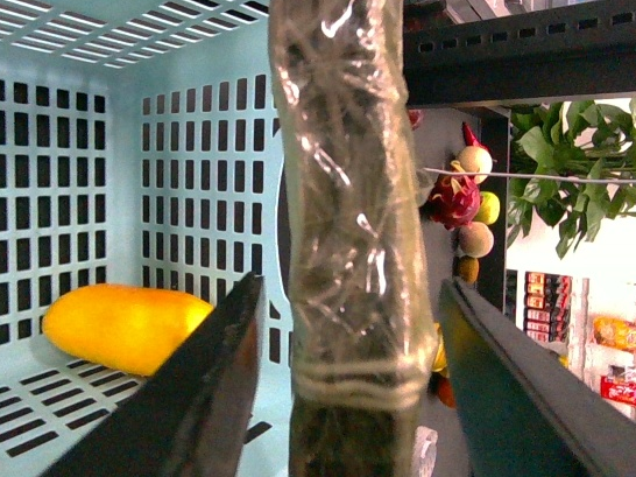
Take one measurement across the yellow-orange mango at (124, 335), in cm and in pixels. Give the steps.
Physical span ≈ 5.6 cm
Edges: (120, 369), (131, 286)
Apparent span = sqrt((131 - 120)^2 + (369 - 286)^2) = 84 px
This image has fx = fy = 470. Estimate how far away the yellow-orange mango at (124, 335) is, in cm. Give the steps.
Distance = focal length * physical span / apparent span = 470 * 5.6 / 84 = 31.3 cm
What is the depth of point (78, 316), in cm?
31.2
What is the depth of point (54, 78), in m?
0.315
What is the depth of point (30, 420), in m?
0.271
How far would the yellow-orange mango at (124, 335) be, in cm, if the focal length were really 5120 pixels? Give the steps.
Distance = focal length * physical span / apparent span = 5120 * 5.6 / 84 = 341.3 cm
